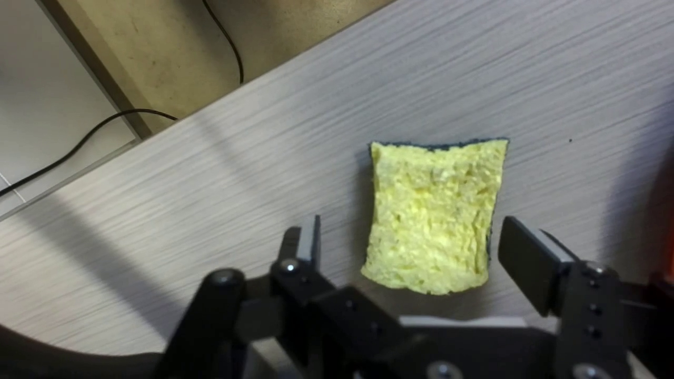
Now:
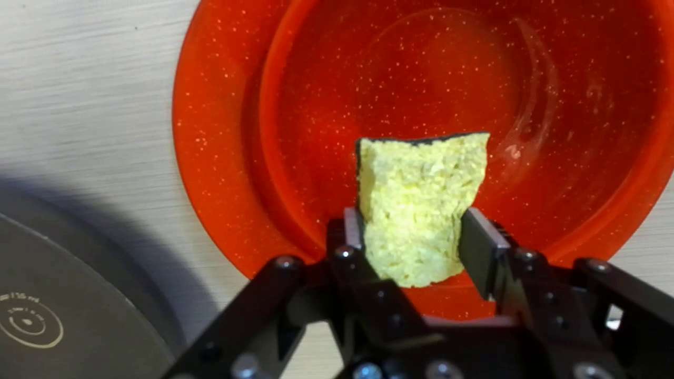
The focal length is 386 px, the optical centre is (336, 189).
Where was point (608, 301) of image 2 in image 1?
on the gripper
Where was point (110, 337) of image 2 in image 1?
out of view
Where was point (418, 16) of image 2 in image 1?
out of view
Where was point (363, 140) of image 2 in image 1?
moved
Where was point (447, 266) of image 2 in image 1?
moved
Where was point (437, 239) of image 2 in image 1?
moved
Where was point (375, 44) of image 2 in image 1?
out of view
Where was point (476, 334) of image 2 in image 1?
on the gripper
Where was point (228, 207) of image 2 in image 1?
out of view
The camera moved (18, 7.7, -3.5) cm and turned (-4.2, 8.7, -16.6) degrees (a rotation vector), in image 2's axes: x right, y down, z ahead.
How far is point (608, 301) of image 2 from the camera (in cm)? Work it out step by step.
In image 1: it moves with the camera, so can't triangulate
Depth by eye ≈ 10.9 cm
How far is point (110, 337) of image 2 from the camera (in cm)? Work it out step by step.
In image 1: out of view, so can't triangulate
Depth by eye ≈ 31.5 cm
